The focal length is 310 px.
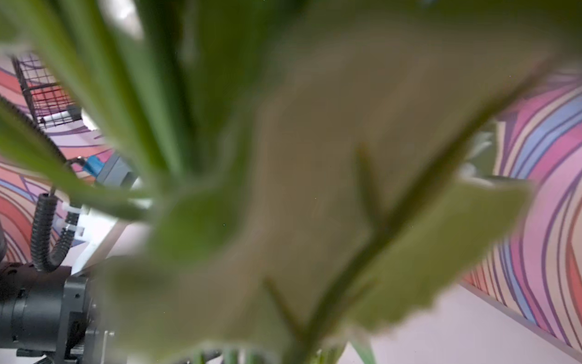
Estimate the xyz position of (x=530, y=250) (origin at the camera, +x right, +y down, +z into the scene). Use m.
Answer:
(0.360, 0.100, 0.524)

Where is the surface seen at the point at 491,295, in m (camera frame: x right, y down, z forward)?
(0.341, 0.186, 0.581)

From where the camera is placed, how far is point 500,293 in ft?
1.87

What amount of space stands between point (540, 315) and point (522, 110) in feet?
0.98

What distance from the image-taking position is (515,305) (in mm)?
557

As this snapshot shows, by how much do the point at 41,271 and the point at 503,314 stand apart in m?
0.62

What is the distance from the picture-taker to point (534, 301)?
53.5 cm

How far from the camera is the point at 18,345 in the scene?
0.588 feet

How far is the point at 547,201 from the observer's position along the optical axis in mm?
496

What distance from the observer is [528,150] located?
498 mm

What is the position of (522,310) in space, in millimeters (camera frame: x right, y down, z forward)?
(370, 197, 550)

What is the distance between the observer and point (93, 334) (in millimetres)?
167

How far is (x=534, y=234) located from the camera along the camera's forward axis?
0.52 m

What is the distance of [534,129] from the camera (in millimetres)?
487
